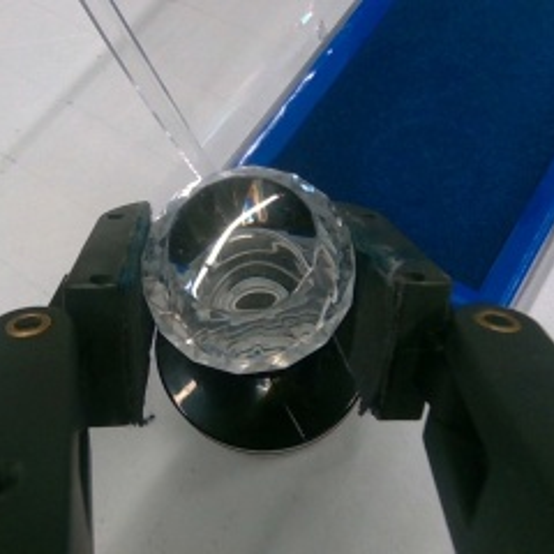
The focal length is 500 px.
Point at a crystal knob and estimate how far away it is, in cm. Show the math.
Pixel: (248, 261)
Edge pixels: (249, 167), (249, 372)
Size in the image = 372 - 167 = 205 px
Actual size: about 4.2 cm
Distance from the camera = focal length * actual size / size in the image = 500 * 4.2 / 205 = 10.2 cm
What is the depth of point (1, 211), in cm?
16.8
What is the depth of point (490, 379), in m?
0.07
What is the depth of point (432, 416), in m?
0.08
